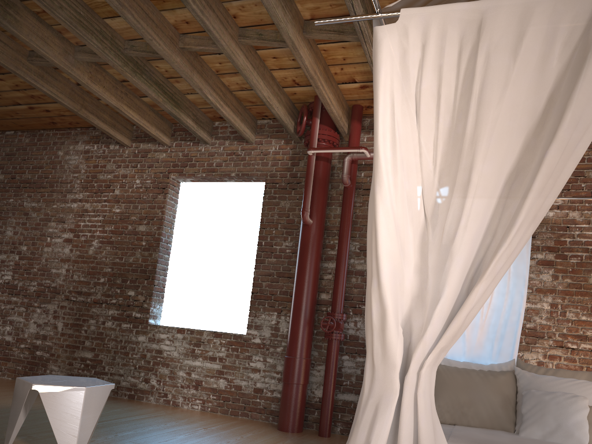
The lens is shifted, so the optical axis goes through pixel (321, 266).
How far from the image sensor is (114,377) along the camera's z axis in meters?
6.04

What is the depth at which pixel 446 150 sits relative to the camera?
166 cm

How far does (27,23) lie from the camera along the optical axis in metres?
4.38

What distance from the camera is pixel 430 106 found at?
1684 mm

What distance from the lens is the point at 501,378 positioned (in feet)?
10.9

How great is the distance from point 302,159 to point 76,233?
10.4ft

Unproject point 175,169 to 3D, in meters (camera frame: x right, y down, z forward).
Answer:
(-1.79, -1.18, 6.24)

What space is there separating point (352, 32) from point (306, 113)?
1.29 meters

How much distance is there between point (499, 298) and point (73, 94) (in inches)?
195

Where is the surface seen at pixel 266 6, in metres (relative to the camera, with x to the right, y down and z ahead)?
(-0.39, -1.83, 3.59)

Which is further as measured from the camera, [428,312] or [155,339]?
[155,339]

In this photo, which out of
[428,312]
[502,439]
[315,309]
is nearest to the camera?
[428,312]

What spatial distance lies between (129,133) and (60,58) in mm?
1776

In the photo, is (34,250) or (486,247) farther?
(34,250)

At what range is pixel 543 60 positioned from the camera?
1.58 metres

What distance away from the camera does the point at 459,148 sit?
1.62 m

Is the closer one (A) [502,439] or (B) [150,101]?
(A) [502,439]

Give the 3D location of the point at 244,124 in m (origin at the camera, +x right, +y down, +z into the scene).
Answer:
(-0.87, -1.58, 5.68)

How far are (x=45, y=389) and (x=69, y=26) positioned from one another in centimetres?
287

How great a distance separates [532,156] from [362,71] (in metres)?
3.49

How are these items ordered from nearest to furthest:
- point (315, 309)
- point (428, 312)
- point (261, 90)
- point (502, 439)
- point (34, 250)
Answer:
1. point (428, 312)
2. point (502, 439)
3. point (261, 90)
4. point (315, 309)
5. point (34, 250)

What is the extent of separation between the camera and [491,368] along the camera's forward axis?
351cm

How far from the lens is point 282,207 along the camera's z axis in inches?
224
